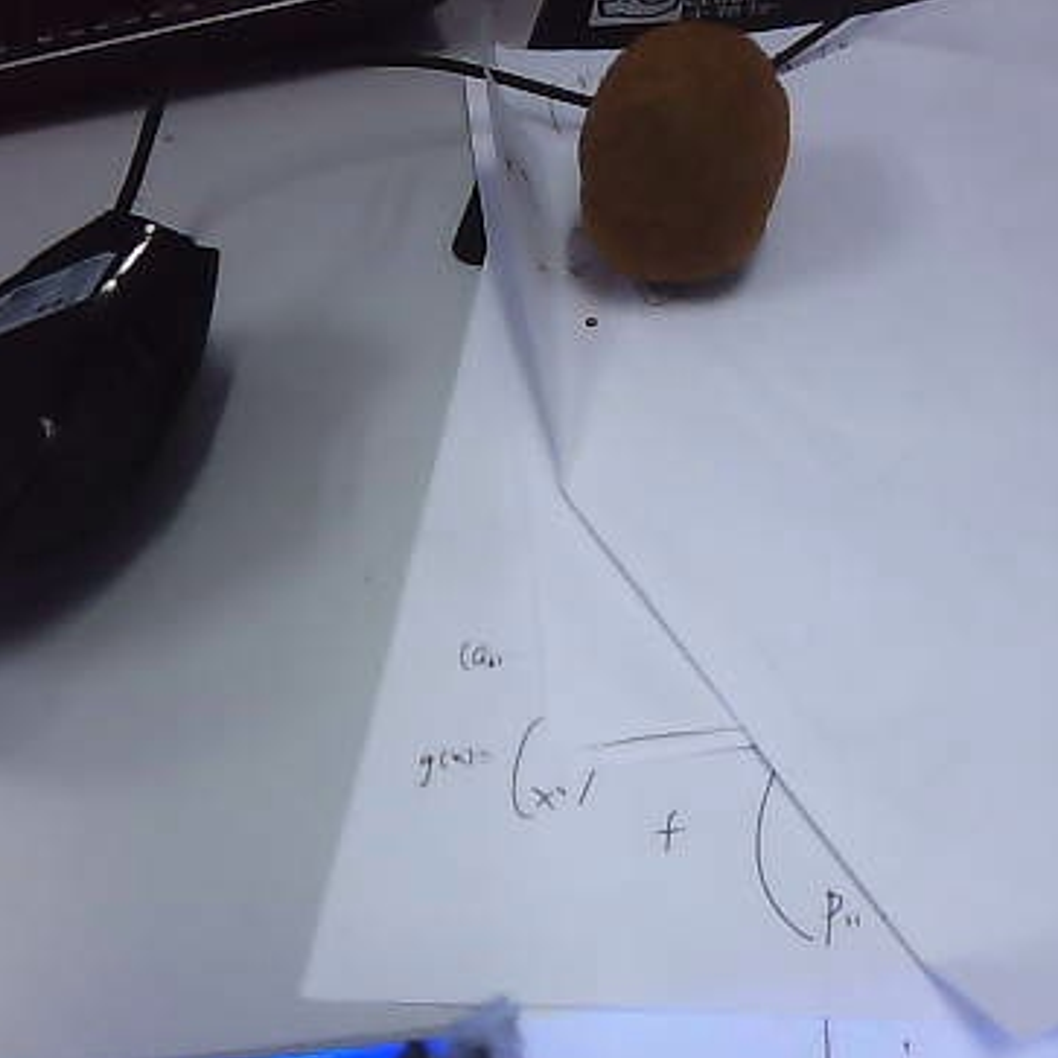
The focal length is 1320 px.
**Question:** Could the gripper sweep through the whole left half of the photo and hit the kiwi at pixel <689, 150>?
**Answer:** no

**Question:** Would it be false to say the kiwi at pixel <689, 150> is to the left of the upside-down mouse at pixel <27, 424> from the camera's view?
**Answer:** yes

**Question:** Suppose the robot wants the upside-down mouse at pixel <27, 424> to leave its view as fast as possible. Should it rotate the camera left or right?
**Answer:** right

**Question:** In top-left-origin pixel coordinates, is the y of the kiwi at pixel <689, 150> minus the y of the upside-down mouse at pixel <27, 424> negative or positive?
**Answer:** negative

